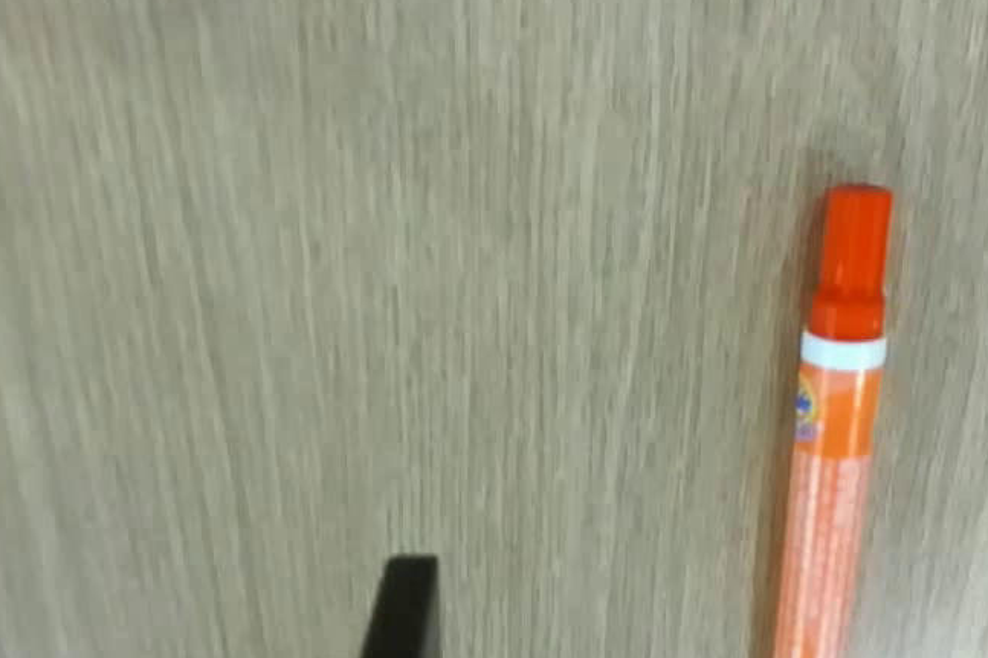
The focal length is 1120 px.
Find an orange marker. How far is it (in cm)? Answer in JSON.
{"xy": [842, 354], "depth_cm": 21.4}
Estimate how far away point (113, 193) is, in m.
0.21
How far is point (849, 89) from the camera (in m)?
0.20
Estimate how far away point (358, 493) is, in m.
0.24
